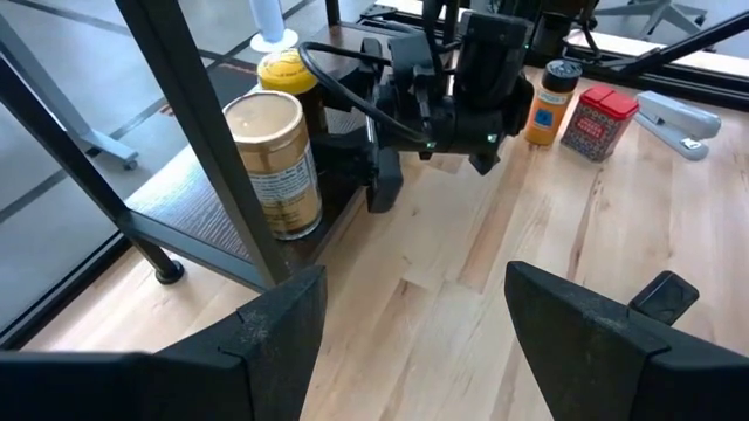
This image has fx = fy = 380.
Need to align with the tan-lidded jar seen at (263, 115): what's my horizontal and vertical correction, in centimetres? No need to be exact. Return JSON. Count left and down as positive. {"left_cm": 9, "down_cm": -3}
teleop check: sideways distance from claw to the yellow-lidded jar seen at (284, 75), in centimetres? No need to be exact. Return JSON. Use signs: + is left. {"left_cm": 8}
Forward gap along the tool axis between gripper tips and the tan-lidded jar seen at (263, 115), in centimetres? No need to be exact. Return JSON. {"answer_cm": 18}
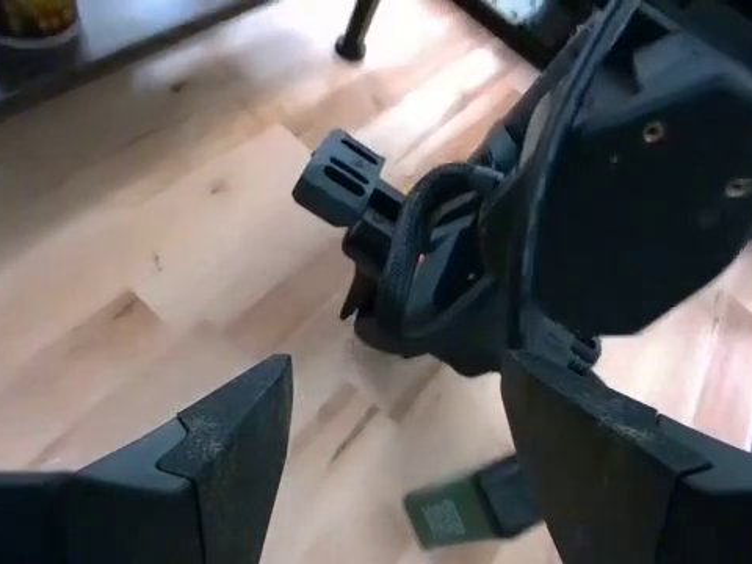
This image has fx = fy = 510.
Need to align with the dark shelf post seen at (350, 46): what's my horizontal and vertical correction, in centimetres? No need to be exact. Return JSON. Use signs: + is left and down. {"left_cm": 1, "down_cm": -11}
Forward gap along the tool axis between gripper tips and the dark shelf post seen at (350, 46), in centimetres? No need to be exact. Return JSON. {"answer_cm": 43}
